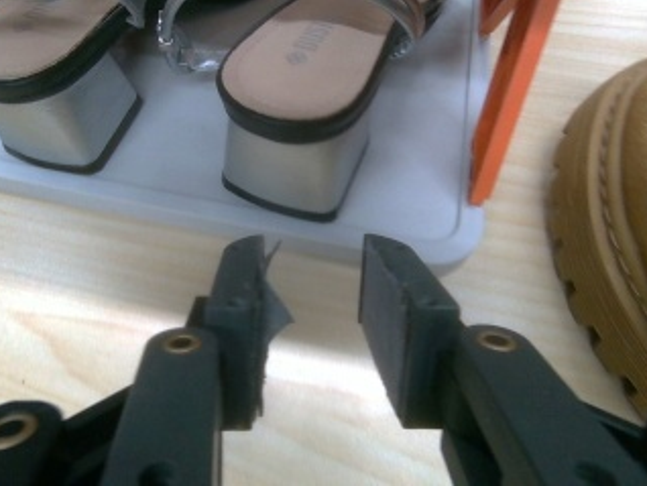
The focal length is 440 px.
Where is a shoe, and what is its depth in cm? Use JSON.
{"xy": [629, 186], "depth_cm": 14.5}
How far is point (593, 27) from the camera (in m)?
0.24
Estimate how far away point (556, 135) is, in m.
0.21
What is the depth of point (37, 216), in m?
0.20
